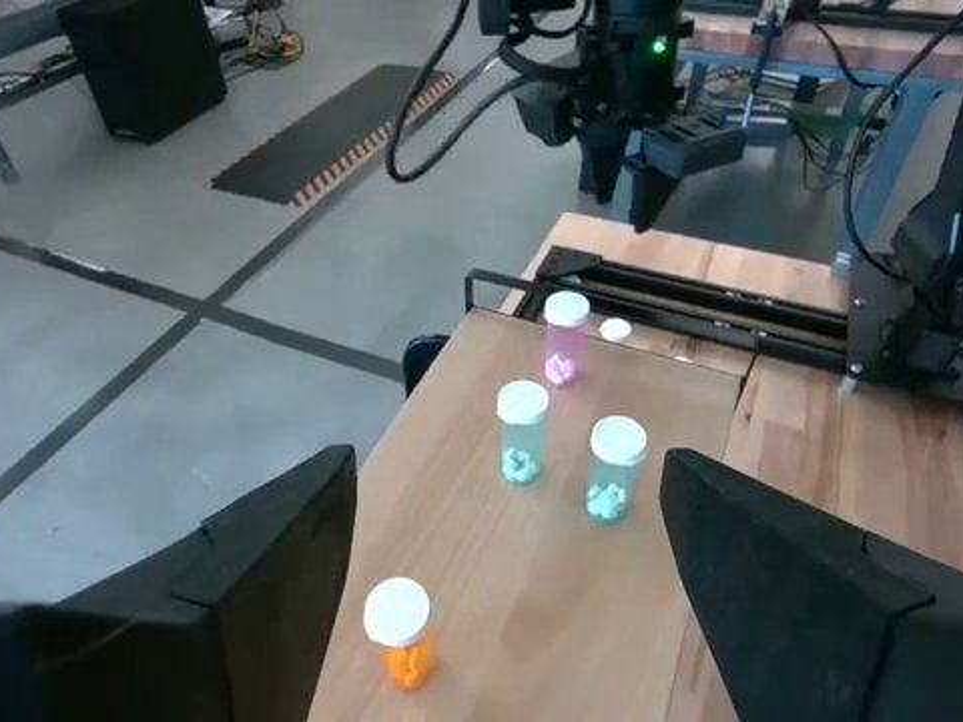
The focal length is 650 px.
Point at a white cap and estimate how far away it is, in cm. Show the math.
Location: (400, 608)
Edge pixels: (385, 645), (407, 578)
Apparent size = sqrt((407 - 385)**2 + (645 - 578)**2) = 71 px
True size ~ 2.7 cm
Depth = focal length * true size / apparent size = 650 * 2.7 / 71 = 24.7 cm
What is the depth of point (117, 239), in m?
2.329
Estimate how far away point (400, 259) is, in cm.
218.5
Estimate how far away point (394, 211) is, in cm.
240.7
